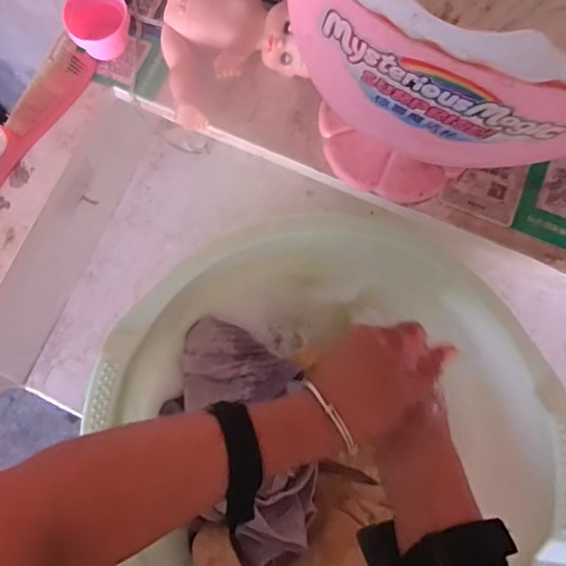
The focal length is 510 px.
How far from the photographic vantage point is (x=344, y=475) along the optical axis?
570 millimetres

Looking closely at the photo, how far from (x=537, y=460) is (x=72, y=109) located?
1.729ft

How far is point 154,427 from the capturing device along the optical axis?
34.4cm

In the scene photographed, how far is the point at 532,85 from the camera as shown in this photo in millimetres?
239

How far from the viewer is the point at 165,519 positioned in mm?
337

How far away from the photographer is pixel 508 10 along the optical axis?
339mm

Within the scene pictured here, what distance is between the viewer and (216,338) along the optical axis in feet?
1.872

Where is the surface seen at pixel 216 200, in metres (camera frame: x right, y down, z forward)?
(-0.095, -0.116, 0.673)

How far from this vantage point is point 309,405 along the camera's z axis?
39.2cm

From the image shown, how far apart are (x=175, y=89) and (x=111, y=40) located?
0.296ft

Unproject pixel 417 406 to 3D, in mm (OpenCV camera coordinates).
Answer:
(100, 91, 435)

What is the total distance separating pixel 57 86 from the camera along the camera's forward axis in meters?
0.460

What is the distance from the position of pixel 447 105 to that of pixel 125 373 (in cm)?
34.2

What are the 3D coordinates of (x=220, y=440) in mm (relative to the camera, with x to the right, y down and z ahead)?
(-46, 101, 355)

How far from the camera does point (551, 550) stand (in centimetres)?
48.2

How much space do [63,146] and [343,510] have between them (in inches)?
17.62

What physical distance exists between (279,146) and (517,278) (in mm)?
393
